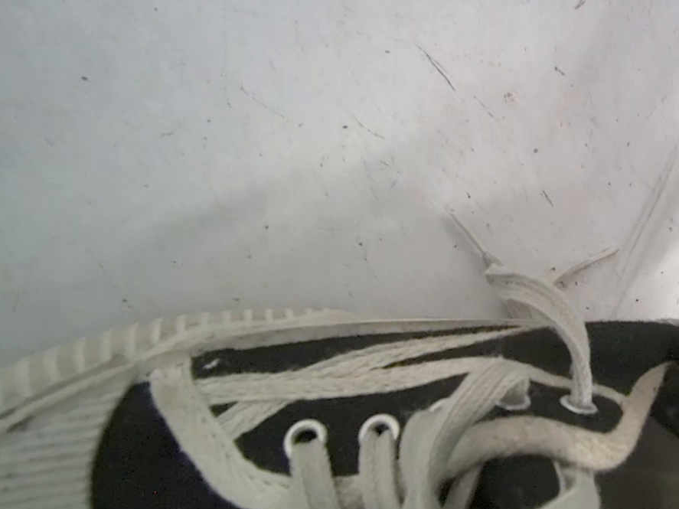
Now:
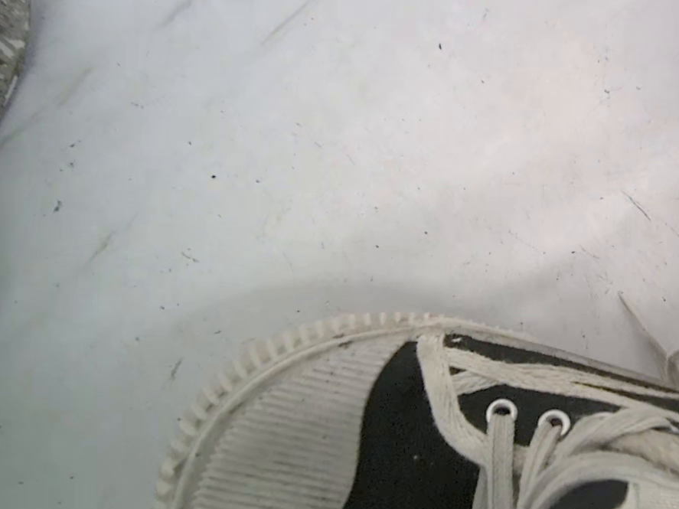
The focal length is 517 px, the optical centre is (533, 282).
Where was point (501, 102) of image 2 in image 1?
out of view
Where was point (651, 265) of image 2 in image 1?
[452, 151]
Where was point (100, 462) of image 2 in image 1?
out of view
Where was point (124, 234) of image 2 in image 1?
out of view
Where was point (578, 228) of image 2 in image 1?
[352, 93]
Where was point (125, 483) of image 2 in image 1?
out of view
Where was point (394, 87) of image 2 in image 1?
out of view
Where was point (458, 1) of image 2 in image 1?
out of view
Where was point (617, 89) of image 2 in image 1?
out of view
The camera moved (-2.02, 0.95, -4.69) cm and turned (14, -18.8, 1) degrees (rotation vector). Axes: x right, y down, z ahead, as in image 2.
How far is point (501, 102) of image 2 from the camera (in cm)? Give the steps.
Match in image 1: out of view, so can't triangulate
Depth ≈ 23.4 cm
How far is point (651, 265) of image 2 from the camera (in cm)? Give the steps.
Match in image 1: (452, 151)
Lens distortion: small, but non-square pixels can throw off triangulation
Depth ≈ 22.9 cm
